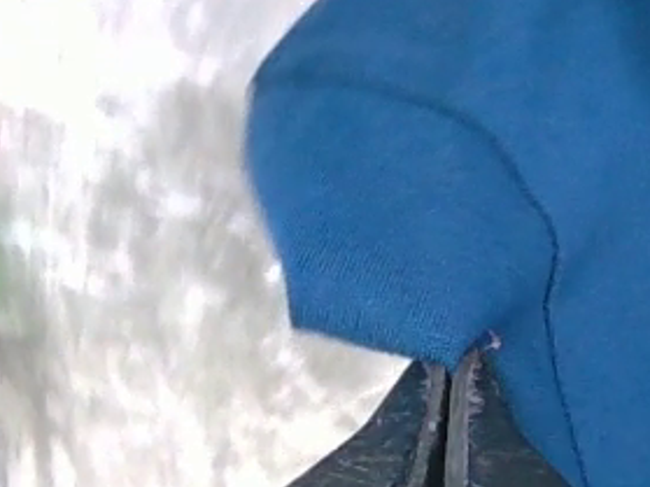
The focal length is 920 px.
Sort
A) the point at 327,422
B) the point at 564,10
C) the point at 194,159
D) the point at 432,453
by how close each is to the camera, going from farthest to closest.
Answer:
1. the point at 194,159
2. the point at 327,422
3. the point at 564,10
4. the point at 432,453

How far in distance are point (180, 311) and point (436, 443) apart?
0.648ft

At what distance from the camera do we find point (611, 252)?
0.210 m

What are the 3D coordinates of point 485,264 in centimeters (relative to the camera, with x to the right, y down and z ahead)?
(2.7, 0.3, 15.0)

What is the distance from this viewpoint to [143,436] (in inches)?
11.64

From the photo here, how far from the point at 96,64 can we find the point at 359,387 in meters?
0.142

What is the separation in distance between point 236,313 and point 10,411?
0.310 feet

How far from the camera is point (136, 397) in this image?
298 millimetres

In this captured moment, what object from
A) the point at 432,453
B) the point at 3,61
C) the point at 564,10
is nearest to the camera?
the point at 432,453

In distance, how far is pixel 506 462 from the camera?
0.095 metres

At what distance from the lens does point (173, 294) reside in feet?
0.964

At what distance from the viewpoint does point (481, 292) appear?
14.8cm

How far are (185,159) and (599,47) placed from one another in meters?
0.142

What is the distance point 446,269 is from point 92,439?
0.192 meters

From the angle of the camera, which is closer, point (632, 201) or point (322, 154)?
point (322, 154)

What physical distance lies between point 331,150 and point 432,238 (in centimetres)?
2.6

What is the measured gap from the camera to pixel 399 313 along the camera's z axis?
0.146 m

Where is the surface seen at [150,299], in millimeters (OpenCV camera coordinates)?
(-53, 18, 298)

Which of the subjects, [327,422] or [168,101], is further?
[168,101]

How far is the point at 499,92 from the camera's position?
17.3 centimetres

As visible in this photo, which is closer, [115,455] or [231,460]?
[231,460]

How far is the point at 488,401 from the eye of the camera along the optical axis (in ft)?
0.382

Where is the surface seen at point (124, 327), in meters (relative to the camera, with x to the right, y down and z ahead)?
(-0.062, 0.026, 0.302)
